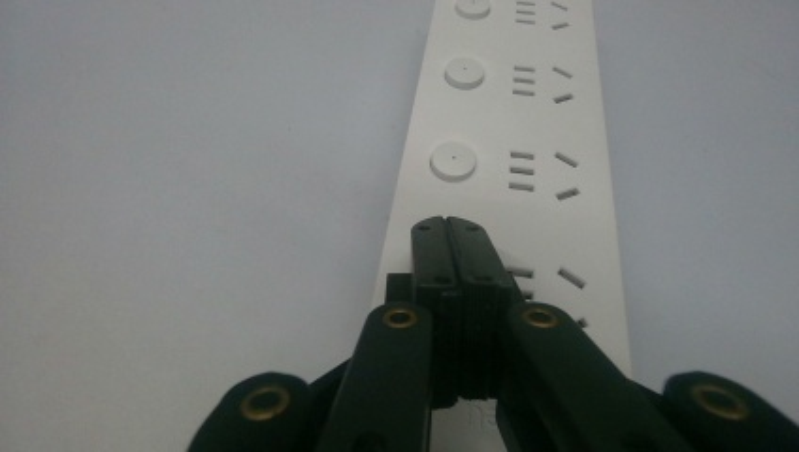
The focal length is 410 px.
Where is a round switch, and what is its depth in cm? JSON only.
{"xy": [453, 161], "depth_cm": 12.7}
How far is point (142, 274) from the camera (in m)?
0.150
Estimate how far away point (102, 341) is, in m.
0.138
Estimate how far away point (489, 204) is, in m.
0.117
